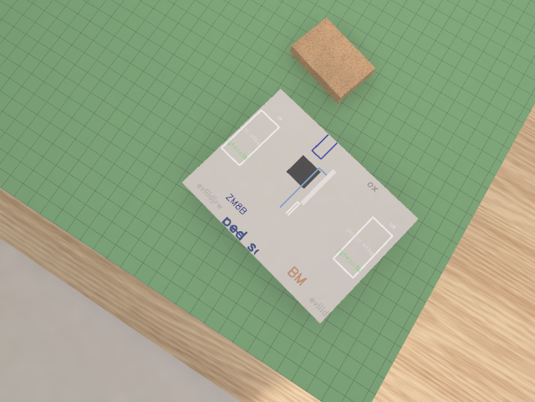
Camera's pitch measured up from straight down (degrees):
8°
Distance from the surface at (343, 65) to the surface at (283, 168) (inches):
5.9in
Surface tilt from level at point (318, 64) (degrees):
0°
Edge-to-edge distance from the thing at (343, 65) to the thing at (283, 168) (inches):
1.9in
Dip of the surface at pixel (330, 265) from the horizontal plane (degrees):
0°
